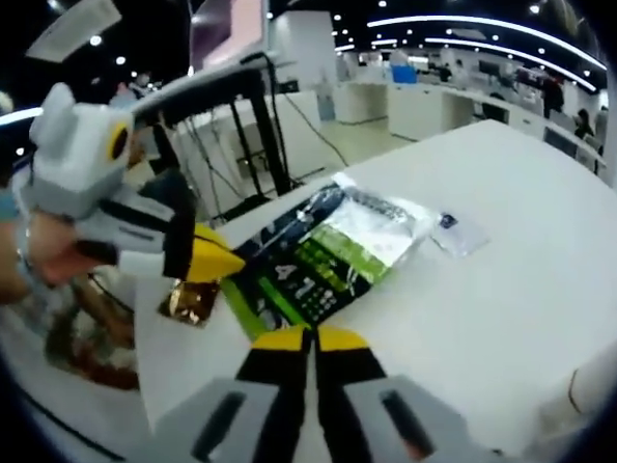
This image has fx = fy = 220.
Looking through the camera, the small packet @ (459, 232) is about 18.4 cm away.
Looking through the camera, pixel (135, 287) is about 19.6 cm away.
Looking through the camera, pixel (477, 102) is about 185.8 cm away.
